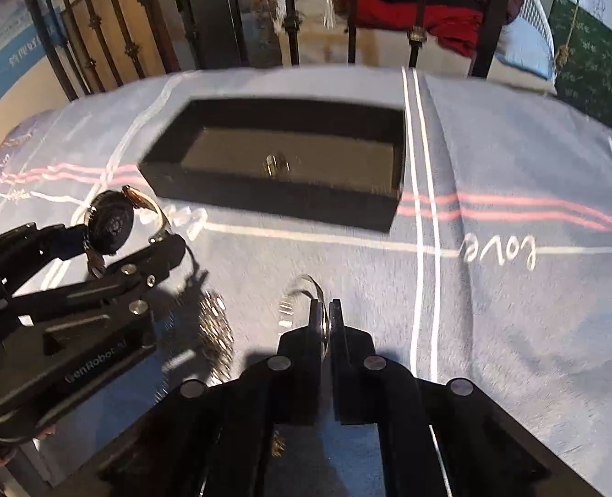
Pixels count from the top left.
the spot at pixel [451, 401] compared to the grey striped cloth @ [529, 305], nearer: spot at pixel [451, 401]
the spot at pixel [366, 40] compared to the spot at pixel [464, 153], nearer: spot at pixel [464, 153]
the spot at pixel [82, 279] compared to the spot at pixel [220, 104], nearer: spot at pixel [82, 279]
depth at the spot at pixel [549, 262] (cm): 15.1
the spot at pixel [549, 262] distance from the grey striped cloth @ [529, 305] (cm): 4.2
